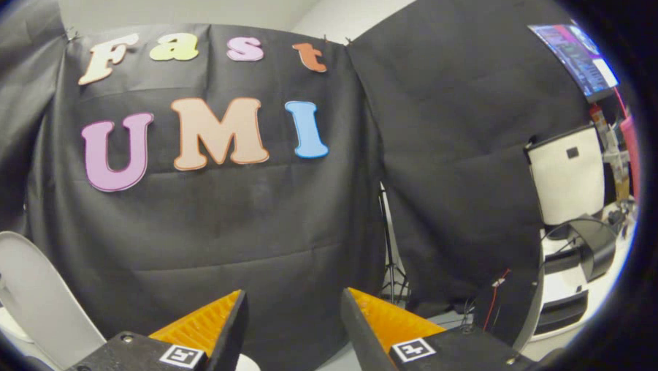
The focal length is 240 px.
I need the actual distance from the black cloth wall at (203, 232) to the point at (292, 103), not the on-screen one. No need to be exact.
Approximately 28 inches
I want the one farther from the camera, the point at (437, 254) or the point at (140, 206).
The point at (437, 254)
